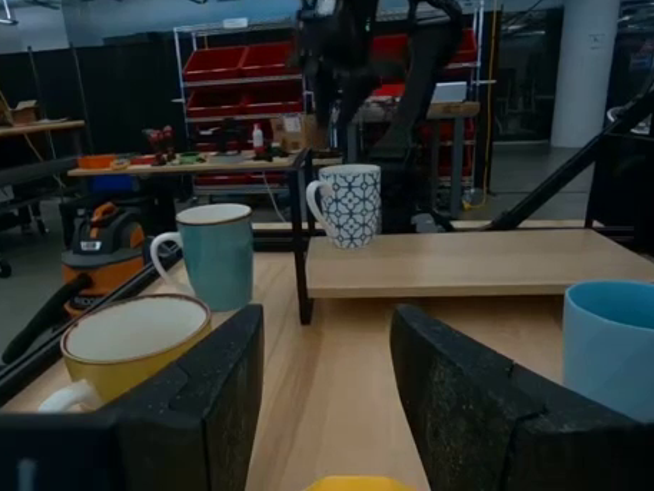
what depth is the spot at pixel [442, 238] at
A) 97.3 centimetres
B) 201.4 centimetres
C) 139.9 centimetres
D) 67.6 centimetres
D)
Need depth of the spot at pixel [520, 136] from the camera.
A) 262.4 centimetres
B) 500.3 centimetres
B)
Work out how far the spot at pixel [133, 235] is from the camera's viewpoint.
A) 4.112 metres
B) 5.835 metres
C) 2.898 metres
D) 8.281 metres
C)
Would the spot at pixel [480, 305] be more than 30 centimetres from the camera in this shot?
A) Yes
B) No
A)
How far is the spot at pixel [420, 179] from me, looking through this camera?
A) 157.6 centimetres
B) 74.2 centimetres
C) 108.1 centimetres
B)
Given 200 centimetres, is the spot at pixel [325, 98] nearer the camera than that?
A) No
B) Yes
B)
